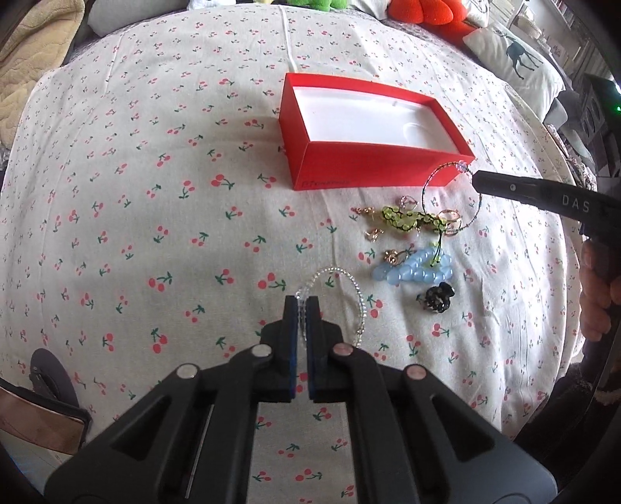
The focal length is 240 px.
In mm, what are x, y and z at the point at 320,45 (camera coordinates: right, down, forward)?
(31, -315, 279)

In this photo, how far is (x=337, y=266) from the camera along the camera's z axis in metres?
0.17

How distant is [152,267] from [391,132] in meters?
0.23

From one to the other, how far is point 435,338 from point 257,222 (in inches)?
6.63

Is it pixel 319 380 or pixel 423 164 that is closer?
pixel 319 380

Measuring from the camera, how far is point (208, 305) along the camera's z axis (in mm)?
148

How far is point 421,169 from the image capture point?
19.0 centimetres

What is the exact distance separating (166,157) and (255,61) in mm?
196

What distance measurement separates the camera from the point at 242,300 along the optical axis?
0.506ft

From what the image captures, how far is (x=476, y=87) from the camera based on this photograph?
1.125 feet

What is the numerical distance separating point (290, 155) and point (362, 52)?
0.28m

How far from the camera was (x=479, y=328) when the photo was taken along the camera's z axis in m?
0.16

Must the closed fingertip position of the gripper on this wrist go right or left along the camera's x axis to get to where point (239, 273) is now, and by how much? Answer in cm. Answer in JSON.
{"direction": "left", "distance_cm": 4.1}

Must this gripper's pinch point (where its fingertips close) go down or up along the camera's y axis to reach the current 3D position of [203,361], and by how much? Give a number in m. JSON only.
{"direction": "down", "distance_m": 0.042}

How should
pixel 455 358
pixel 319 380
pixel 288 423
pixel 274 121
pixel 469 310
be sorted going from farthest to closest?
pixel 274 121 → pixel 469 310 → pixel 455 358 → pixel 288 423 → pixel 319 380

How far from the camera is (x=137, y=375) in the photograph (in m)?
0.12

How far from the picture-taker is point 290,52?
10.60 inches

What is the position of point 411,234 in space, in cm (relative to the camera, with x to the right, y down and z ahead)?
(9.9, -0.9, 19.7)

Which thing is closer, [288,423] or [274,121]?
[288,423]

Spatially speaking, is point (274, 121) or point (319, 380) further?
point (274, 121)

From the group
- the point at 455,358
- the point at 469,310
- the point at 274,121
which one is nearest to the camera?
the point at 455,358

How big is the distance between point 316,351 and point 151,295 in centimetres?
12.8

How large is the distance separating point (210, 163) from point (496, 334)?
307 millimetres

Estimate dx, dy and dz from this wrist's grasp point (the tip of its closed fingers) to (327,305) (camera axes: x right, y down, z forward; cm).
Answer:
(1.9, 0.8, 3.2)

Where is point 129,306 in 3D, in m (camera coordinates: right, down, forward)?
(-0.123, 0.045, 0.136)

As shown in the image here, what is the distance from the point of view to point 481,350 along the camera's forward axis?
0.501 ft

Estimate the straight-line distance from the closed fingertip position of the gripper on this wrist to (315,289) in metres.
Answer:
0.04
